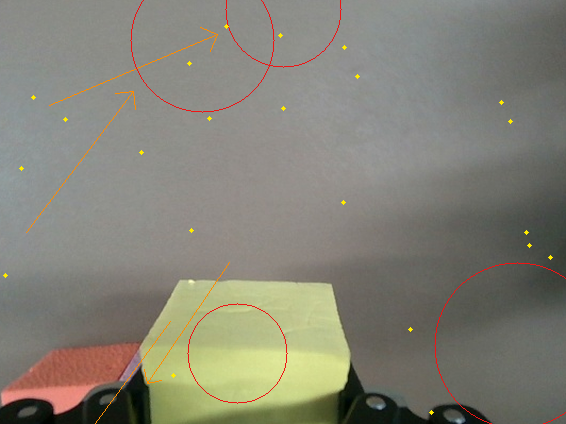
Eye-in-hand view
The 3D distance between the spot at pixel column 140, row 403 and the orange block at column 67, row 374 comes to 5.3 inches.
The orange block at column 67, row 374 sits 8.7 inches from the camera.
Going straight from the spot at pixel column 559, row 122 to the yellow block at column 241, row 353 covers 11.2 inches.
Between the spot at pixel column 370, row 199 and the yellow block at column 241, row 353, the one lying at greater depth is the spot at pixel column 370, row 199.
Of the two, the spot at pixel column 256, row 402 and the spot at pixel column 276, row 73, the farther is the spot at pixel column 276, row 73.
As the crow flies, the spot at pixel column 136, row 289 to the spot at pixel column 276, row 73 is 6.6 inches.
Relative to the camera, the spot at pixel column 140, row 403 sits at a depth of 4.6 inches.
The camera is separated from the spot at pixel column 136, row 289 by 10.6 inches.
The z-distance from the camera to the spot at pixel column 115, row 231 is 10.5 inches.
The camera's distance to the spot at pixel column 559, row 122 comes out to 11.4 inches.
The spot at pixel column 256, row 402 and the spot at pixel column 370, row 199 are 7.1 inches apart.
